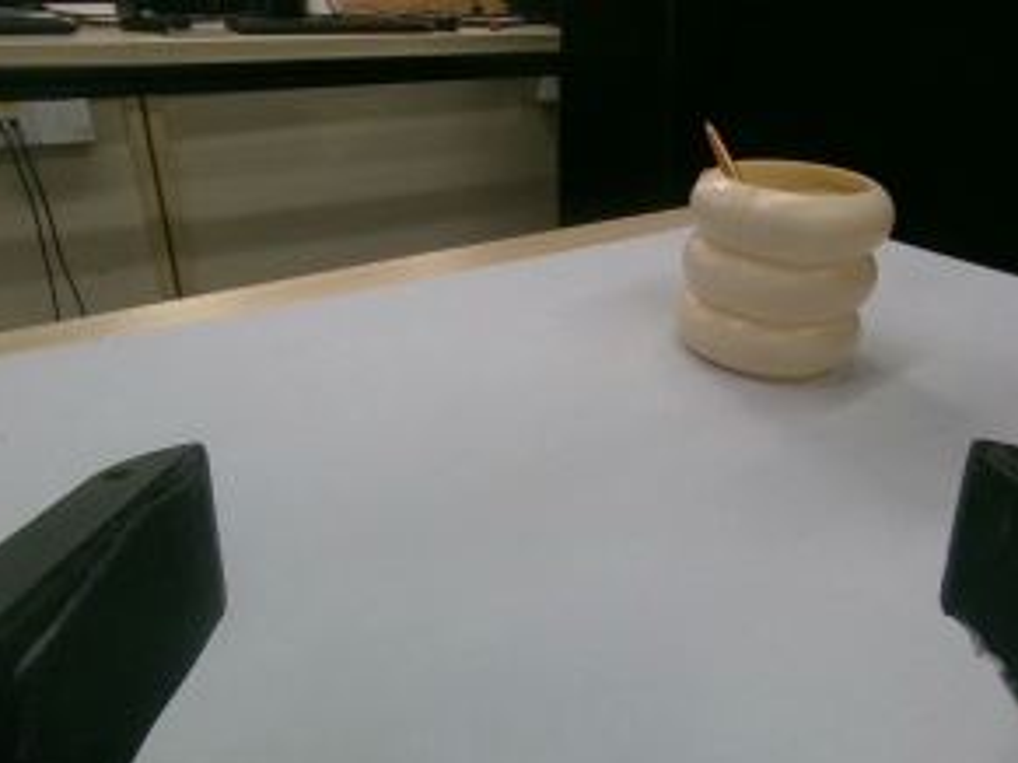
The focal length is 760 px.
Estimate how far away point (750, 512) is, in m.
0.308
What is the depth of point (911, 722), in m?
0.221
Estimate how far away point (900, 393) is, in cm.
40.4
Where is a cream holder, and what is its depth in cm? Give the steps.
Pixel: (795, 222)
Edges: (683, 256), (874, 280)
Size in the image = √((874 - 683)² + (280 - 256)²) = 193 px
True size ≈ 9.8 cm
Depth = focal length × true size / size in the image = 760 × 9.8 / 193 = 38.6 cm
